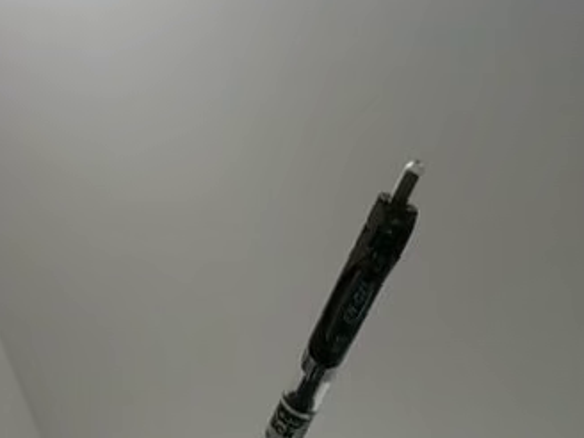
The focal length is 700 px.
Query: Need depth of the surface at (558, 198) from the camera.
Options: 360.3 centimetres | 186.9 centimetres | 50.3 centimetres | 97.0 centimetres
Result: 50.3 centimetres
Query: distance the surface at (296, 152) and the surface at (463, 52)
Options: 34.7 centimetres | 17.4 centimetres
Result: 17.4 centimetres
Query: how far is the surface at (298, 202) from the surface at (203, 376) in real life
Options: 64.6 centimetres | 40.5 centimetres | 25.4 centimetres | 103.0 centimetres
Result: 25.4 centimetres
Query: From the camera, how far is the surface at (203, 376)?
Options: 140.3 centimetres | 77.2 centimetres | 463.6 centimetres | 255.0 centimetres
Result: 77.2 centimetres
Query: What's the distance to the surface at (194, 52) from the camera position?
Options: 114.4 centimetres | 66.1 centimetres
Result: 66.1 centimetres
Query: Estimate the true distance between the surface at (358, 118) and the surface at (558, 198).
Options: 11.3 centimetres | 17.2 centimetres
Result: 17.2 centimetres
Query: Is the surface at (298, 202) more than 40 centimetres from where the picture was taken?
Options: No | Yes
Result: Yes
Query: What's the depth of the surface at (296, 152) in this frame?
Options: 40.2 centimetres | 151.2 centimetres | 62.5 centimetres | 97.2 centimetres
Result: 62.5 centimetres
